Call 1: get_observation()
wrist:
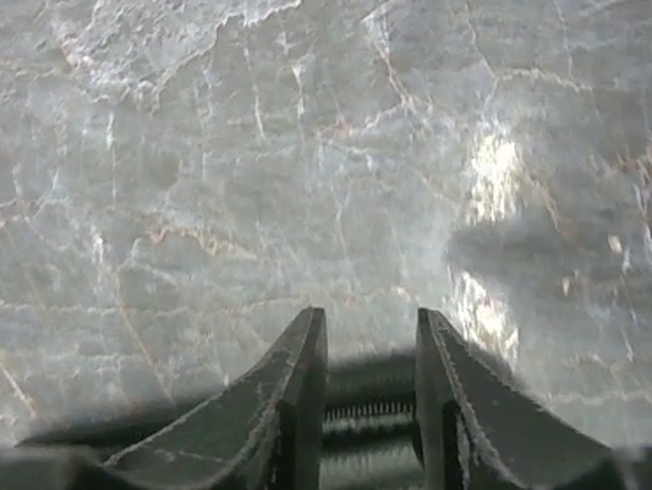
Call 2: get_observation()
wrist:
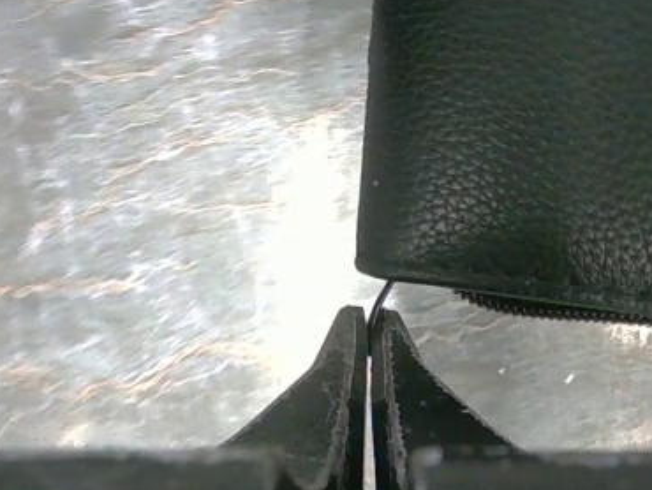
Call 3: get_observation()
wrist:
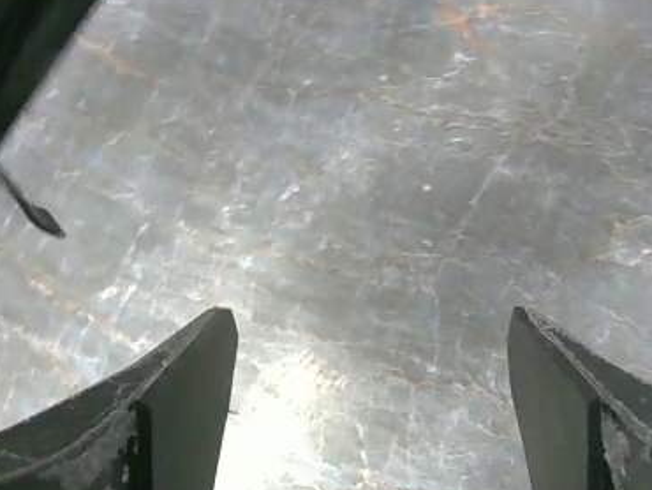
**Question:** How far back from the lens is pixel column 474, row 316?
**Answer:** Around 300mm

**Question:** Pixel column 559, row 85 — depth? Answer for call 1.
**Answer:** Around 156mm

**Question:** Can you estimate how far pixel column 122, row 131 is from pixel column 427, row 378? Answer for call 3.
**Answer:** Around 207mm

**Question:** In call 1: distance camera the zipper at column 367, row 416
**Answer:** Around 189mm

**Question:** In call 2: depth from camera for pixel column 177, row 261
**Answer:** Around 191mm

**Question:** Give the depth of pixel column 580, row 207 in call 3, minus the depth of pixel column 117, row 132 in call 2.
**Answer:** 106mm

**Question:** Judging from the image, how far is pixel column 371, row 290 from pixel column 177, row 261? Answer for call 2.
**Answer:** Around 54mm

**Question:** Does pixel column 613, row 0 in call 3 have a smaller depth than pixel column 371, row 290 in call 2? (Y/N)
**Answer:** N

